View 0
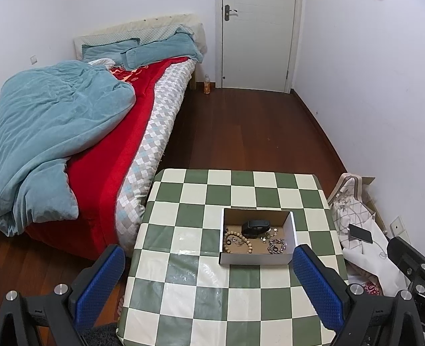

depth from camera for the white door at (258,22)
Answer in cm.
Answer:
about 174.2 cm
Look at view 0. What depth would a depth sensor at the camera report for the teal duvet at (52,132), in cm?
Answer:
about 57.1 cm
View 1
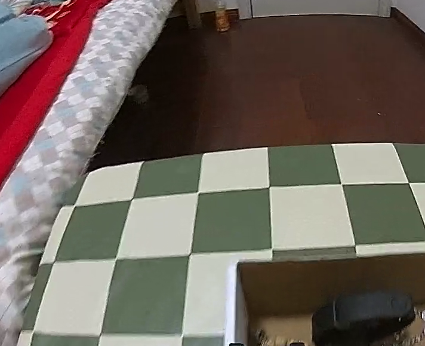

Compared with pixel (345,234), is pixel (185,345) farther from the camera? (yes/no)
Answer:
no
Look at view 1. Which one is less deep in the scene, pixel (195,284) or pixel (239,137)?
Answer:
pixel (195,284)
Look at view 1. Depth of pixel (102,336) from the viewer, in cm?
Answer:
about 28.1 cm
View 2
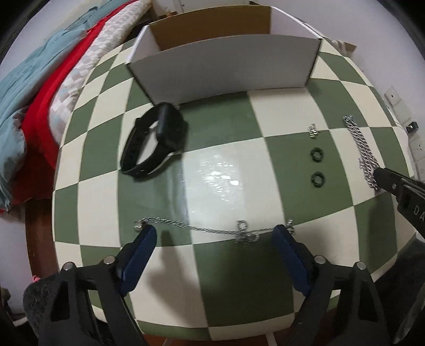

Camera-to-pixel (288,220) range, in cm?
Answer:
about 11.7 cm
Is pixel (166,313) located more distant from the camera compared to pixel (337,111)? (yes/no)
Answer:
no
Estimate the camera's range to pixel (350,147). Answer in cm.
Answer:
about 12.3 cm
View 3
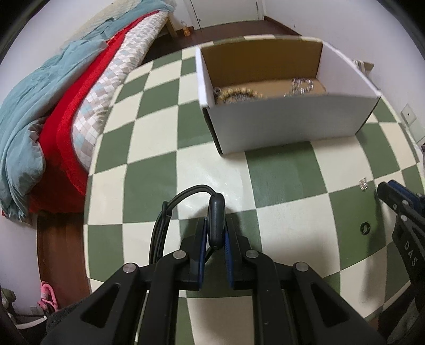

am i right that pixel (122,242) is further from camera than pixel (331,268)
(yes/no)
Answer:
yes
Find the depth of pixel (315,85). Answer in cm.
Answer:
about 17.8 cm
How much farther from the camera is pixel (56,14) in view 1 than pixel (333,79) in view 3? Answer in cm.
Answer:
116.3 cm
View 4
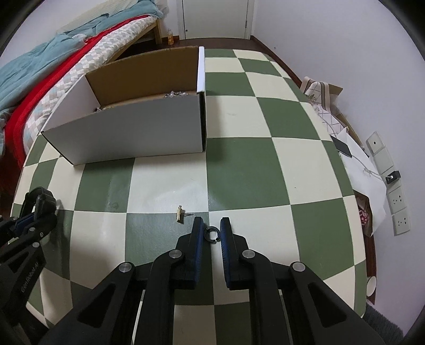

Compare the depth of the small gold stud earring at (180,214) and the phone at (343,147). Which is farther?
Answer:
the phone
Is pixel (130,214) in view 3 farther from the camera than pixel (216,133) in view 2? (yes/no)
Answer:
yes
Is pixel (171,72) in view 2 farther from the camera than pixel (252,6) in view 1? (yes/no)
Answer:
no
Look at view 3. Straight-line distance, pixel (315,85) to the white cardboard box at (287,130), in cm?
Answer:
about 13.2 cm
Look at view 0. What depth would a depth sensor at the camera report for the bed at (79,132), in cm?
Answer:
about 64.8 cm
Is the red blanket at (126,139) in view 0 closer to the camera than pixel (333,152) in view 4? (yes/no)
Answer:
no
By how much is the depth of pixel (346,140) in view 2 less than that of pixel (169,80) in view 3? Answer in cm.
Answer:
12.1 cm
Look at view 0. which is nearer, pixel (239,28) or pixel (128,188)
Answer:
pixel (128,188)
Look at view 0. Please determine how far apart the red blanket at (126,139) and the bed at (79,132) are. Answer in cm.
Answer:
about 19.4 cm
